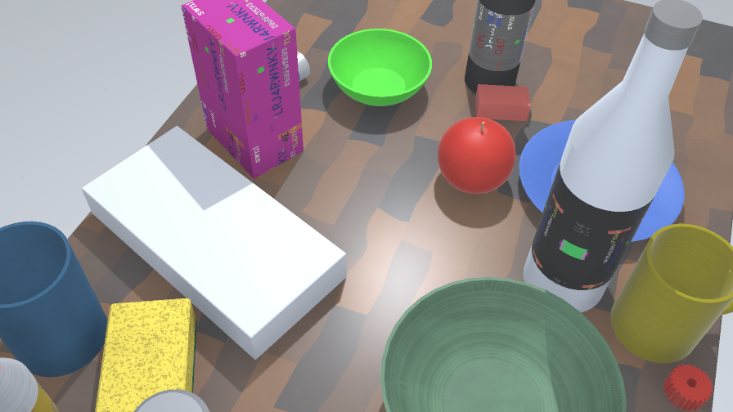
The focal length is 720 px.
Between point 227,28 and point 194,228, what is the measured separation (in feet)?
0.60

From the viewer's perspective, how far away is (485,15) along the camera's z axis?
0.76 metres

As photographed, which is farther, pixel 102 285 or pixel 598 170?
pixel 102 285

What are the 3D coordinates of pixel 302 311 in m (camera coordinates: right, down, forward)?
(-0.057, 0.093, 0.642)

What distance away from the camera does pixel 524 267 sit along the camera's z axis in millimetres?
682

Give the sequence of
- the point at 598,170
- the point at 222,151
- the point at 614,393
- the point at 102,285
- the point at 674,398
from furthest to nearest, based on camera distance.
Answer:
1. the point at 222,151
2. the point at 102,285
3. the point at 674,398
4. the point at 614,393
5. the point at 598,170

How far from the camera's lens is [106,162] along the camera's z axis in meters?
1.97

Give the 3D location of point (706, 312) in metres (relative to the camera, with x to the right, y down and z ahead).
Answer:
(0.265, 0.083, 0.563)

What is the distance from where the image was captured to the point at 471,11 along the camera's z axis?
3.092 feet

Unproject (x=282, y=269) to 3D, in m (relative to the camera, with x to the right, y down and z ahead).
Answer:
(-0.074, 0.056, 0.635)

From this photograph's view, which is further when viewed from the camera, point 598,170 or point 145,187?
point 145,187

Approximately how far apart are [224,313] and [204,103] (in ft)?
0.84

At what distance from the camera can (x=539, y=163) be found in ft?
2.49

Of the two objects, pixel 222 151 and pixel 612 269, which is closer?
pixel 612 269

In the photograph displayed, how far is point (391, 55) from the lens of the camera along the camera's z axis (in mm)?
858

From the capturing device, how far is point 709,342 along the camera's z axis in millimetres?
644

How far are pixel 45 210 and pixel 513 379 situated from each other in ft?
5.15

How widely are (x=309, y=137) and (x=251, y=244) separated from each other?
18.4cm

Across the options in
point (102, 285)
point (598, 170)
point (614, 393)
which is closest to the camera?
point (598, 170)

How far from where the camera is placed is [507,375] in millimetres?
615

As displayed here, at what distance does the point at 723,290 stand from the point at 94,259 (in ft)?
1.84

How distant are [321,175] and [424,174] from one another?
0.11m

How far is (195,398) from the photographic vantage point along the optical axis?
1.512 feet
